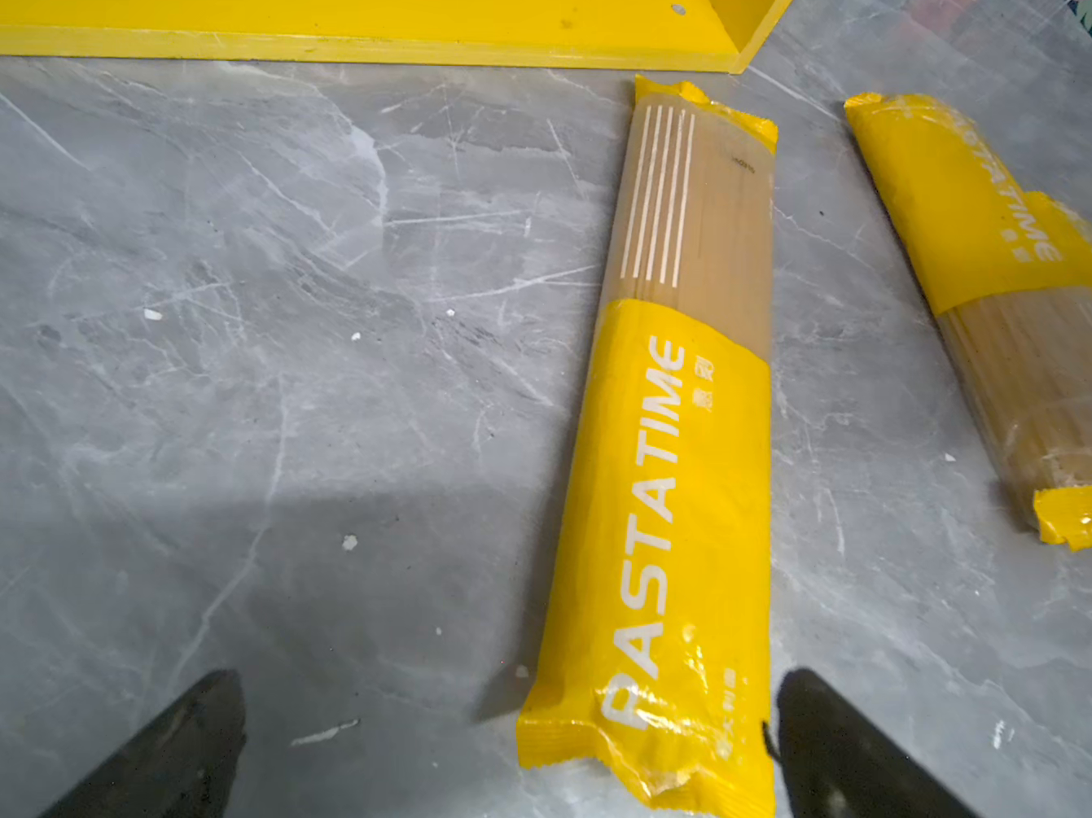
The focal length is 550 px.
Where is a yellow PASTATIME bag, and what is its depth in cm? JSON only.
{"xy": [651, 684], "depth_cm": 16.5}
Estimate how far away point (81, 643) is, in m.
0.155
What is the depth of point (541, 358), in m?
0.233
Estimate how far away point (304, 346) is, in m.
0.206
